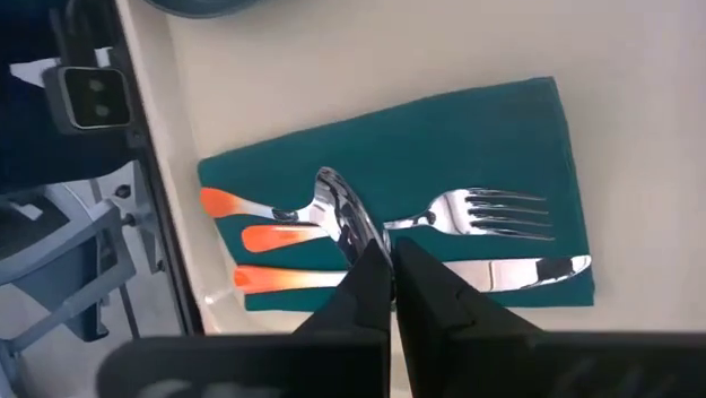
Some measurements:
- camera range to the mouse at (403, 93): no mouse in view
- depth reading for the fork at (490, 213): 19.0 centimetres
- measured depth of the spot at pixel (627, 303): 17.8 centimetres
- depth of the knife at (524, 269): 19.3 centimetres
